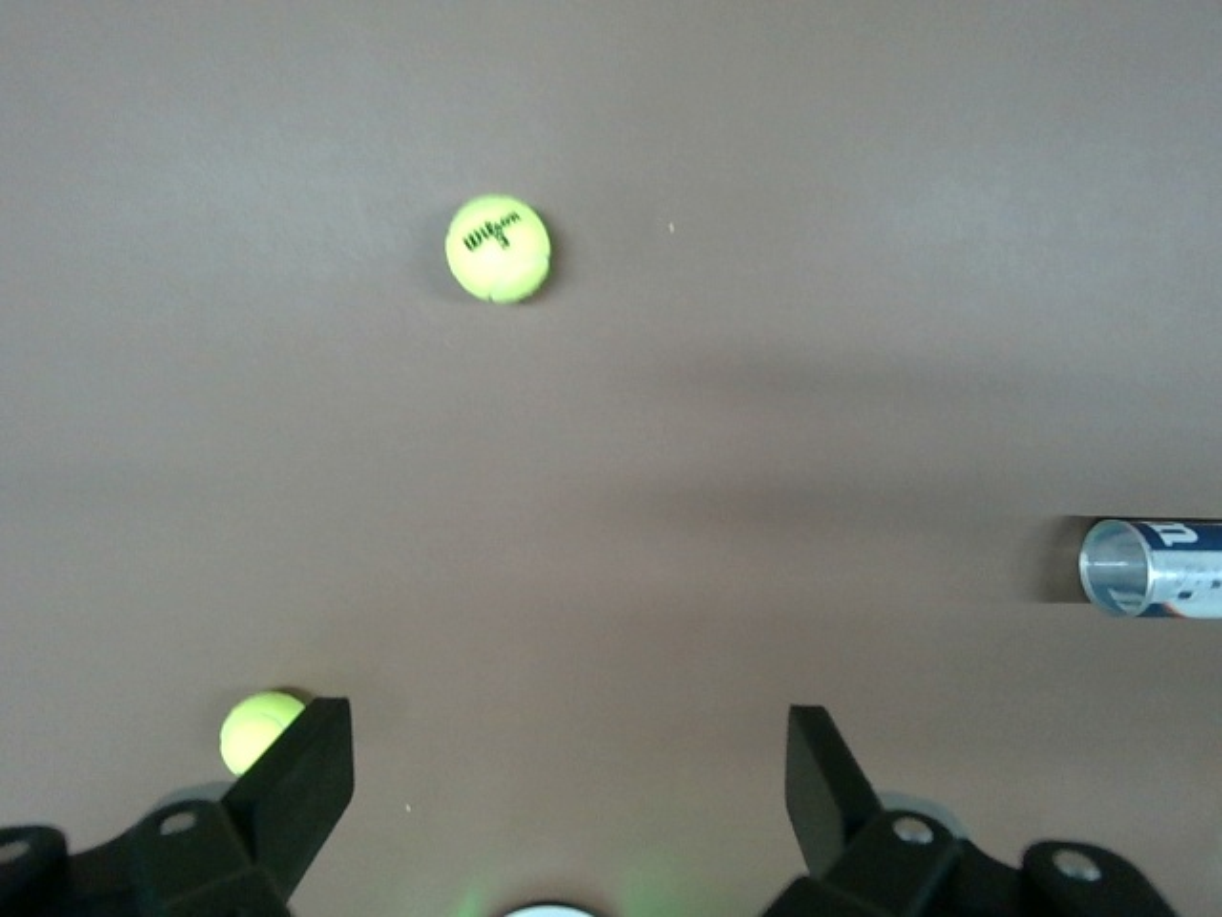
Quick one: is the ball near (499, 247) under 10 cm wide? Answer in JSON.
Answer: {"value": true}
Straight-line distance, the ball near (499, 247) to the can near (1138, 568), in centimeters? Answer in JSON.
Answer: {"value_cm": 52.4}
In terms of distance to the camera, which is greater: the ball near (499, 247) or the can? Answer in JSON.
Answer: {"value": "can"}
